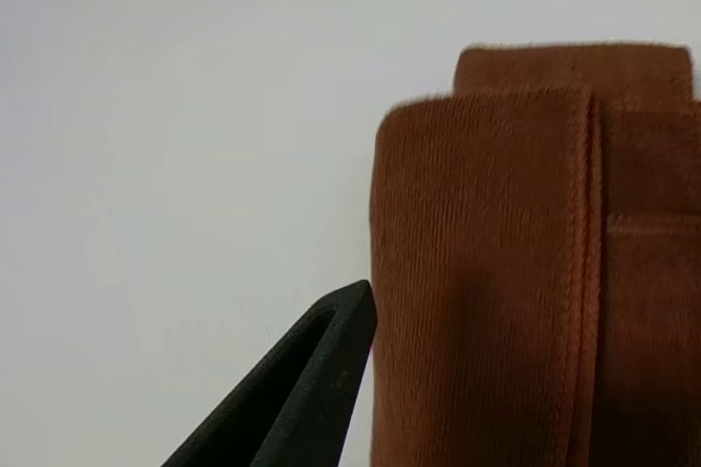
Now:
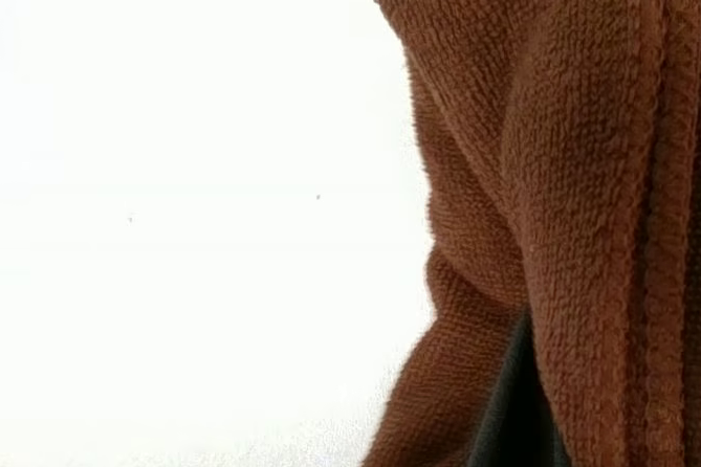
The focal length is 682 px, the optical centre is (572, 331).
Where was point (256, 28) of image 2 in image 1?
[342, 203]
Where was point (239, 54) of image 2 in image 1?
[333, 221]
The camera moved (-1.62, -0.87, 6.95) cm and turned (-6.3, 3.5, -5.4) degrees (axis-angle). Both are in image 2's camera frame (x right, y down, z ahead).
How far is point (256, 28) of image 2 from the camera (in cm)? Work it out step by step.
Same point in image 1: (342, 203)
Lens distortion: small
Corrected for the turn = (342, 203) rotated by (6.3, -3.5, 5.4) degrees = (305, 95)
Parallax in y = 95 - 28 = 67 px
Pixels from centre = 95 - 331 = -236 px
Depth = (focal length * move down - pixels from centre * move ahead) / parallax = (682 * (-0.87) - (-236) * 6.95) / 67 = (-593.34 - (-1640.2)) / 67 = 1046.86 / 67 = 15.6 cm
